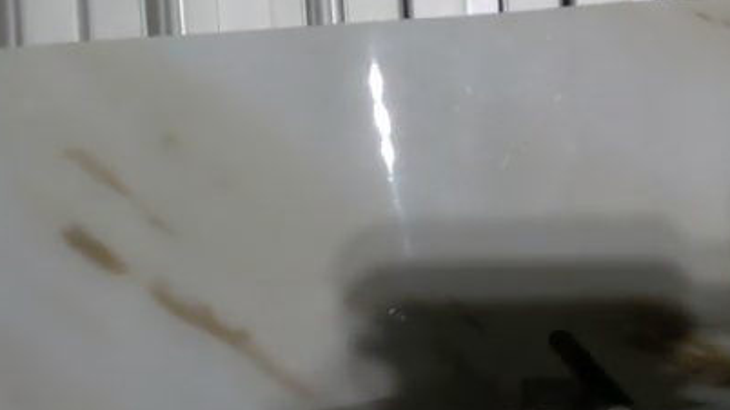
Q: Need depth of the spot at (665,95) from the camera. Measure in mm. Answer in JSON.
A: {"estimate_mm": 230}
Q: Tell me the distance from the camera to the spot at (652,307). Measure in mm. Answer in JSON.
A: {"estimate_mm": 230}
Q: how far away is the spot at (645,311) from the spot at (612,182)
Measure in mm. Answer in JSON.
A: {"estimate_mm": 38}
Q: Camera-to-spot at (511,73) range, in mm? Answer in JSON.
A: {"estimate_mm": 232}
Q: Along the viewing direction, how far away is the spot at (645,311), in mm? Answer in JSON.
A: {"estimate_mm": 230}
Q: Distance, the spot at (64,175) to the spot at (665,95), in mm? Answer in JSON.
A: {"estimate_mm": 171}
